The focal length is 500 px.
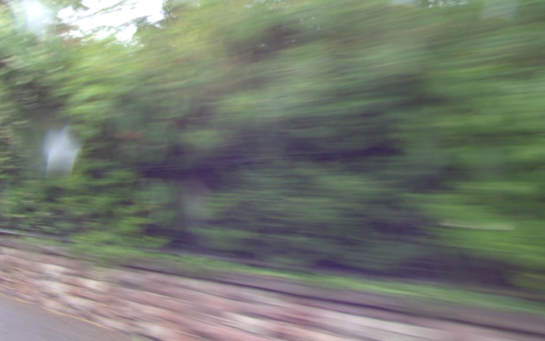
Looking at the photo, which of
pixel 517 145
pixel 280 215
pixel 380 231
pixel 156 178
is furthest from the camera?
pixel 156 178

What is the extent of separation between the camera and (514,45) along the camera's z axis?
269 cm

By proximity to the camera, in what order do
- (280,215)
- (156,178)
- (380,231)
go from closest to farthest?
(380,231)
(280,215)
(156,178)

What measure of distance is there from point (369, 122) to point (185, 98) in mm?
1581

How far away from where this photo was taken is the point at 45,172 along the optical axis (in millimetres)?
5905

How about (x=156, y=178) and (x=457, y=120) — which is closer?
(x=457, y=120)

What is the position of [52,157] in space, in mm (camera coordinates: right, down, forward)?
(-2491, -142, 5531)

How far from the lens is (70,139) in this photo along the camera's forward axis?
213 inches

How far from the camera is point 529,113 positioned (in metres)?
2.48

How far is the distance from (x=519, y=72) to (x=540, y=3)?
474 mm

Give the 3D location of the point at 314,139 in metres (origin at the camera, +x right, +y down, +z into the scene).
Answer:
(0.28, -0.20, 3.43)

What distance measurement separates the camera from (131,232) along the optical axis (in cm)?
500

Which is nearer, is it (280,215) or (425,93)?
(425,93)

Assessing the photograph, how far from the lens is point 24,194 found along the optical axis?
6135 mm

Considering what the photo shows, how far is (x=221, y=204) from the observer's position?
3801 mm

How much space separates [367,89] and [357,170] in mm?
511

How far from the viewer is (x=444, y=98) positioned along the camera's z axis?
2.95 m

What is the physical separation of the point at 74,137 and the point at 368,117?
137 inches

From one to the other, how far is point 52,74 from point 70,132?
2.06 feet

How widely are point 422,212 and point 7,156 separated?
5335mm

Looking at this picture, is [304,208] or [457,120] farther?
[304,208]

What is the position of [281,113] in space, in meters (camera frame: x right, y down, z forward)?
(0.05, -0.37, 3.45)

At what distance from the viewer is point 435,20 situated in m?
2.82
